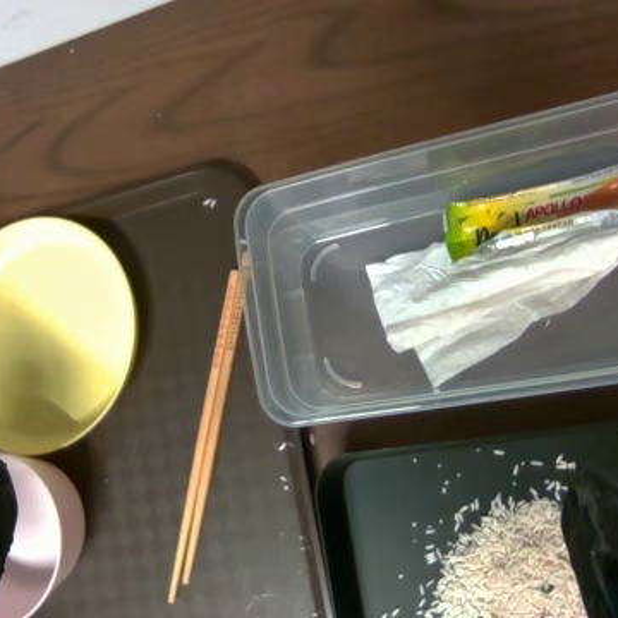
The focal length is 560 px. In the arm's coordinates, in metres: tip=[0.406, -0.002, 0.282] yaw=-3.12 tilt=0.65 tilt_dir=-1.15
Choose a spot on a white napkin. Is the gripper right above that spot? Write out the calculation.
White napkin: at (460, 308)
Spot straight below the gripper: (405, 428)
Gap right in the image ≈ 0.037 m
Gap up in the image ≈ 0.075 m
Image right, in the arm's axes = (cos(yaw), sin(yaw)) = (cos(-3.12), sin(-3.12)) = (-1.000, -0.022)
Image up, in the arm's axes = (-sin(yaw), cos(yaw)) = (0.022, -1.000)
Move = gap right × image right + gap up × image up = 0.037 × (-1.000, -0.022) + 0.075 × (0.022, -1.000) = (-0.035, -0.076) m
Target = tip + move = (0.406, -0.002) + (-0.035, -0.076) = (0.371, -0.078) m
Distance to move = √((-0.035)² + (-0.076)²) = 0.084 m
Lined up (within 0.02 m)? 0.084 ≥ 0.02, so no
